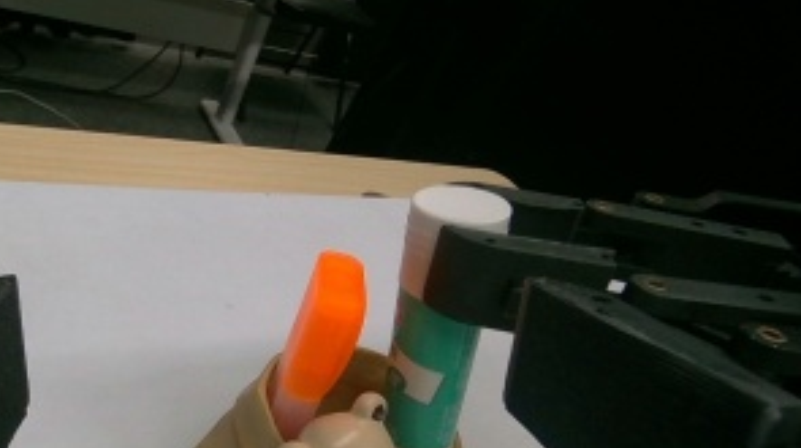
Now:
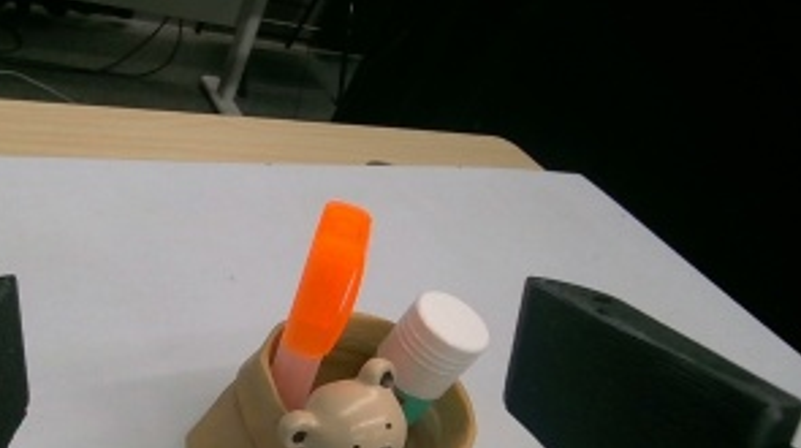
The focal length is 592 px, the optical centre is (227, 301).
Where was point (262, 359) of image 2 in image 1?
[259, 390]
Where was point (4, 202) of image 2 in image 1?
[9, 226]
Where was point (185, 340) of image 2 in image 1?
[184, 366]
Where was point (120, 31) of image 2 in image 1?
[122, 53]
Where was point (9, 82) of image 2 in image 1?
[11, 101]
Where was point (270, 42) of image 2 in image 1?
[269, 68]
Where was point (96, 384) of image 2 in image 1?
[96, 408]
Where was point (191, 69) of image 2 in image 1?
[191, 93]
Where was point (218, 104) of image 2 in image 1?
[217, 128]
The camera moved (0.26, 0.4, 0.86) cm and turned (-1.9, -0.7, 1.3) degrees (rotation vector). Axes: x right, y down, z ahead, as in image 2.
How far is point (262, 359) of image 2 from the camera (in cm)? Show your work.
Same point in image 1: (259, 390)
Lens distortion: small
Corrected for the turn = (259, 390) rotated by (1.9, 0.7, -1.3) degrees = (268, 369)
Parallax in y = 369 − 359 = 10 px
Pixels from centre = 369 − 301 = 68 px
Depth = (focal length × move down − pixels from centre × move ahead) / parallax = (592 × 0.4 − 68 × 0.86) / 10 = (236.8 − 58.48) / 10 = 178.32 / 10 = 17.8 cm
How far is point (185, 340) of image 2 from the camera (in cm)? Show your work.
Same point in image 1: (184, 366)
Lens distortion: small
Corrected for the turn = (184, 366) rotated by (1.9, 0.7, -1.3) degrees = (193, 347)
Parallax in x = 193 − 185 = 8 px, too small to triangulate
Estimated depth ≈ 28.8 cm
